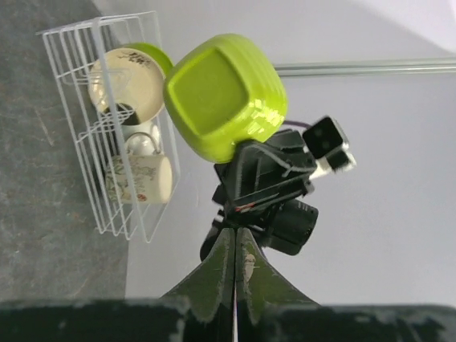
Q1. Tapping the beige mug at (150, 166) on its left edge sends it which way, away from the centre or toward the centre of the image?
A1. toward the centre

Q2. Would tapping the beige mug from the right move it closer to the middle of the image?
A2. no

